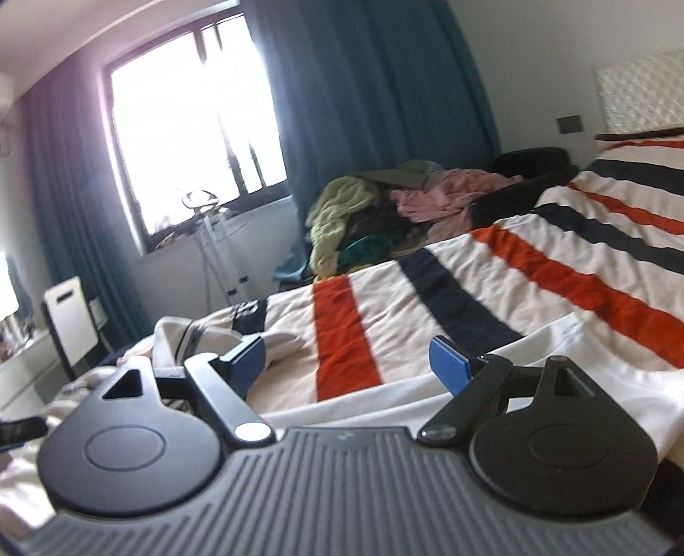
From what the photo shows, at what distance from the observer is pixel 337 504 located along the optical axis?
0.127 ft

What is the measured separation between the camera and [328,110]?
1.66 metres

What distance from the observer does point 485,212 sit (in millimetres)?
1207

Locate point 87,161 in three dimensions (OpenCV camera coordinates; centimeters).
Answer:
(-168.1, -66.9, 145.1)

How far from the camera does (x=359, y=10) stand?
1.54 m

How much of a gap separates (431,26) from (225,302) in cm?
223.3

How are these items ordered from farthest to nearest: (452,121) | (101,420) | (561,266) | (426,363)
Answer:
(452,121) > (561,266) > (426,363) > (101,420)

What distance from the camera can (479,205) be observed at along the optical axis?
1223mm

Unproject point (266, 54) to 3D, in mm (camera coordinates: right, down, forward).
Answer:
(-482, -1229, 1520)

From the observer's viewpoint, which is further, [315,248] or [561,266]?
[315,248]

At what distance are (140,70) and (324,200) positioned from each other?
5.569 feet

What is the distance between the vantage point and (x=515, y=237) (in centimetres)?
66.7

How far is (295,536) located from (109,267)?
84.42 inches

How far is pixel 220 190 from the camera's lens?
1.88m

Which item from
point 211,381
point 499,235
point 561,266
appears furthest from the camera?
point 499,235

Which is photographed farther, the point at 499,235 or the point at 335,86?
the point at 335,86

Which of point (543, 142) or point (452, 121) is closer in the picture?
point (543, 142)

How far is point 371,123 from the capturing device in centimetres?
173.1

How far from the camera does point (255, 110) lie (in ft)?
5.81

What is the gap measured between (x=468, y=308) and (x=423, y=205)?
0.96 m

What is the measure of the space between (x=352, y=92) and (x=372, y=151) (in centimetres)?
37.6

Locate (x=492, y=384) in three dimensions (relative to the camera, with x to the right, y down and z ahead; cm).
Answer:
(3.8, 3.2, 7.4)

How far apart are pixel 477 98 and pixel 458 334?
6.385 ft
